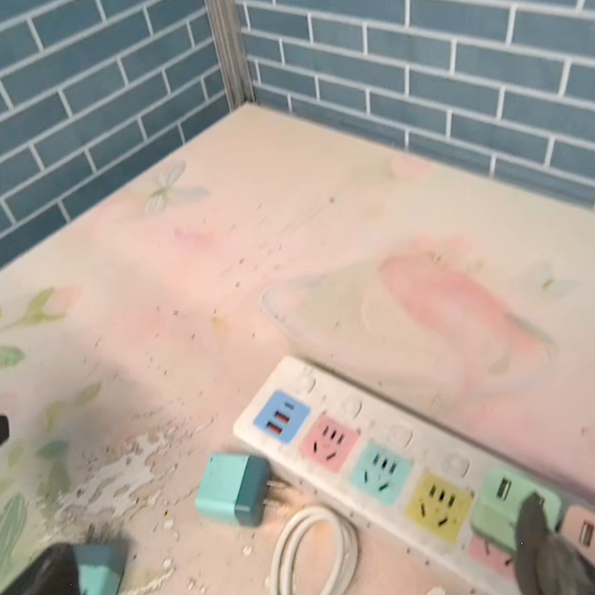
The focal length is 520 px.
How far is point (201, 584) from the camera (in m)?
0.36
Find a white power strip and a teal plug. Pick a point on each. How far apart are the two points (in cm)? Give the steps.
White power strip: at (403, 478), depth ≈ 36.2 cm
Teal plug: at (230, 493), depth ≈ 37.3 cm
Gap across the image ≈ 12.3 cm
Depth gap = 37.3 − 36.2 = 1.1 cm
Total distance = √(gap across the image² + depth gap²) = √(12.3² + 1.1²) = 12.3 cm
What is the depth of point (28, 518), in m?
0.41
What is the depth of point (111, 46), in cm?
68.3
